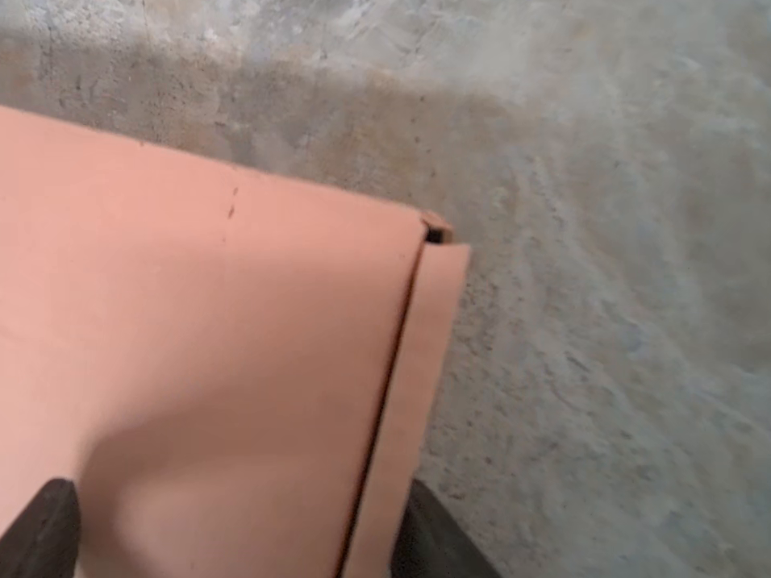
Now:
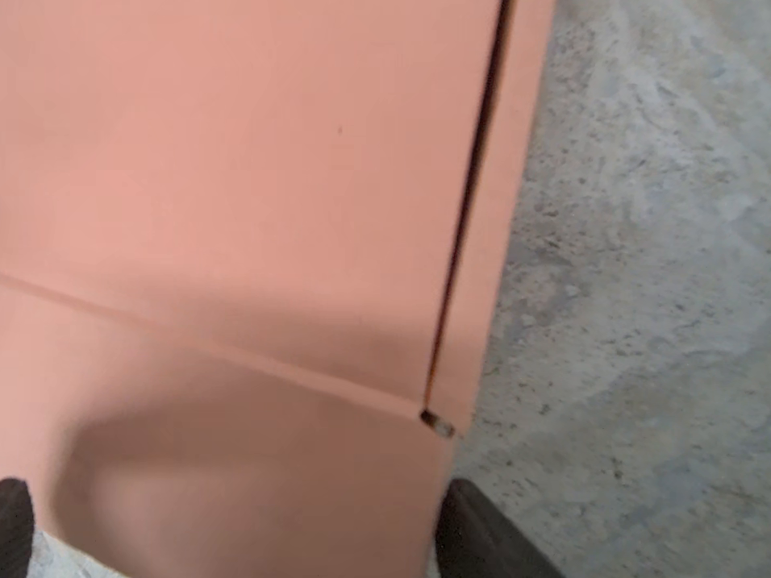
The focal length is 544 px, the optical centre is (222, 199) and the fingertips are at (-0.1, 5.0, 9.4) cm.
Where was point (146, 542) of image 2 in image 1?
out of view
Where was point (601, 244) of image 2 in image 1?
[512, 538]
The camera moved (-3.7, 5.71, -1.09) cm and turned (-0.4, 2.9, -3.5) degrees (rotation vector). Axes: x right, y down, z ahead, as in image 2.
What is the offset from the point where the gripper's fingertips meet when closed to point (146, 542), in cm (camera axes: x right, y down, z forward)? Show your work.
Same point in image 1: out of view, so can't triangulate
Depth by eye ≈ 9.7 cm
Right of the camera ≈ -1.3 cm
Down from the camera ≈ 5.7 cm
From the fingertips = (right, down, depth) − fingertips = (-1.3, 5.7, 9.7) − (-0.1, 5.0, 9.4) = (-1.2, 0.7, 0.3) cm
If I closed now, would that point be between the fingertips? yes
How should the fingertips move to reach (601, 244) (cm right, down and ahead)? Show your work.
Same point in image 1: (512, 538)
Lens distortion: small
Corrected for the turn = (512, 538) rotated by (0.4, -2.9, 3.5) degrees = (456, 540)
Shift in y = 540 − 244 = 296 px
Pixels from centre = 540 − 199 = 341 px
Depth = (focal length × move down − pixels from centre × move ahead) ÷ shift = (544 × 5.71 − 341 × (-1.09)) ÷ 296 = (3106.24 − (-371.69)) ÷ 296 = 3477.93 ÷ 296 = 11.7 cm
Right of the camera = (x − centre x) × depth ÷ focal length = (601 − 222) × 11.7 ÷ 544 = 8.2 cm
Down from the camera = (y − centre y) × depth ÷ focal length = (244 − 199) × 11.7 ÷ 544 = 1.0 cm
From the fingertips = (right, down, depth) − fingertips = (8.2, 1.0, 11.7) − (-0.1, 5.0, 9.4) = (8.3, -4.0, 2.3) cm
If I closed now, would that point be between the fingertips? no
